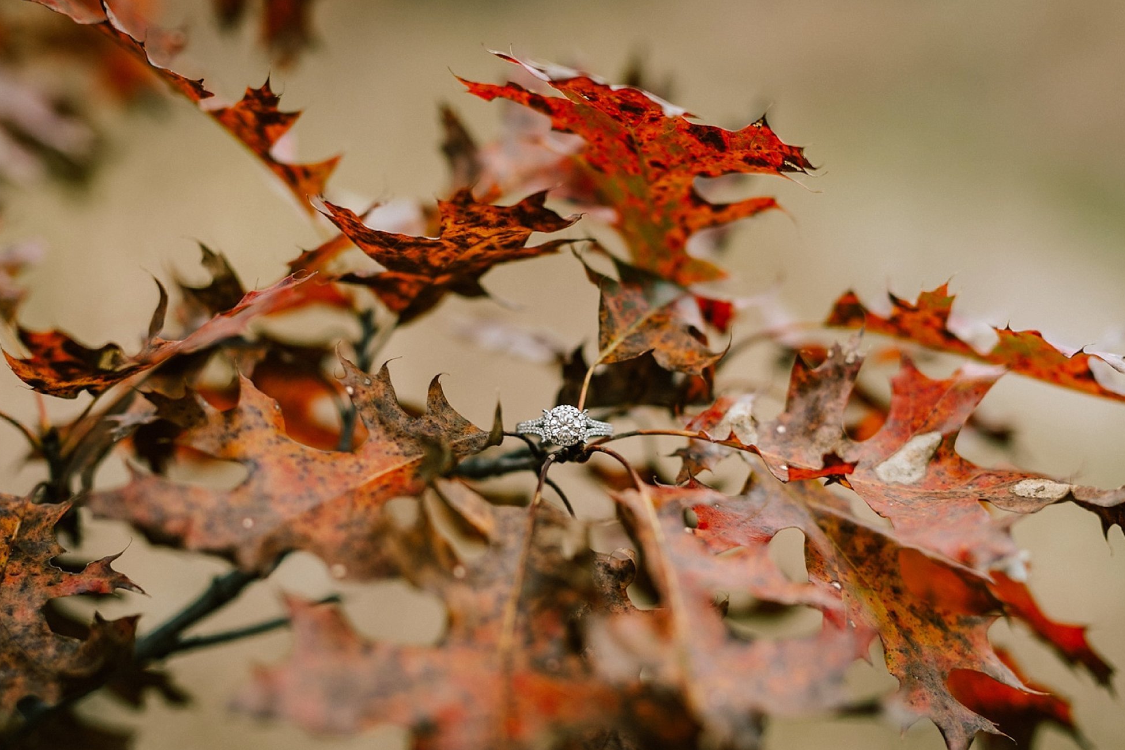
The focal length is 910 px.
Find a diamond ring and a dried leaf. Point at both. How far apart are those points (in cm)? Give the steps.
Diamond ring: at (565, 426), depth ≈ 17.0 cm
Dried leaf: at (299, 482), depth ≈ 14.6 cm
Gap across the image ≈ 4.4 cm
Depth gap = 17.0 - 14.6 = 2.4 cm
Distance = √(gap across the image² + depth gap²) = √(4.4² + 2.4²) = 5.0 cm
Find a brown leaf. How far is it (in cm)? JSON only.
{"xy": [1048, 354], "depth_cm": 18.3}
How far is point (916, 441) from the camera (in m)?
0.18
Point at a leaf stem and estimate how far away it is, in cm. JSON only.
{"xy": [237, 632], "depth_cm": 21.1}
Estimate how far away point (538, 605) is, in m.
0.14
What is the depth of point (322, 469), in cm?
14.8
